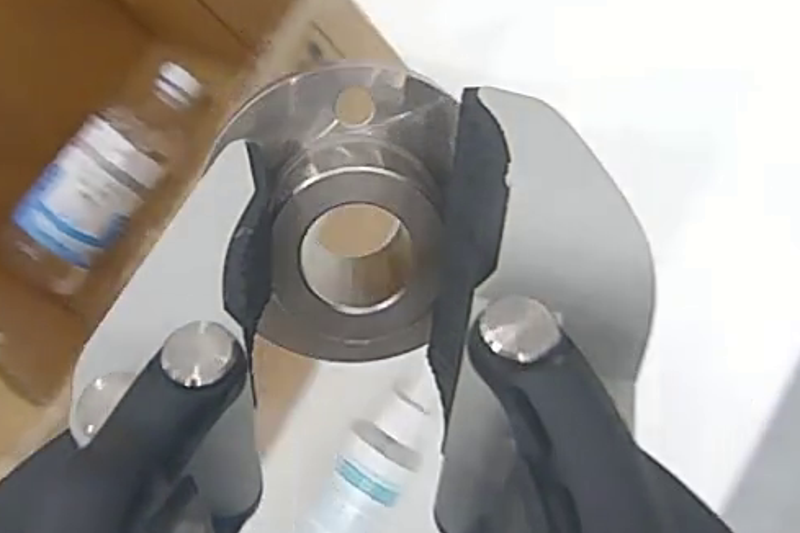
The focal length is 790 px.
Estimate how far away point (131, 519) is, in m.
0.072
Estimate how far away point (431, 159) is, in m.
0.122
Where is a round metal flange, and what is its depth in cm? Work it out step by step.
Pixel: (342, 138)
Edge pixels: (316, 357), (342, 64)
Apparent span = √((342 − 316)² + (357 − 64)²) = 294 px
Physical span ≈ 4.8 cm
Depth = focal length × physical span ÷ apparent span = 790 × 4.8 ÷ 294 = 12.9 cm
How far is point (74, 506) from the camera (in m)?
0.071
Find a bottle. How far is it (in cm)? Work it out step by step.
Pixel: (66, 223)
Edge pixels: (67, 144), (141, 203)
Apparent span = √((141 − 67)² + (203 − 144)²) = 95 px
Physical span ≈ 6.6 cm
Depth = focal length × physical span ÷ apparent span = 790 × 6.6 ÷ 95 = 54.9 cm
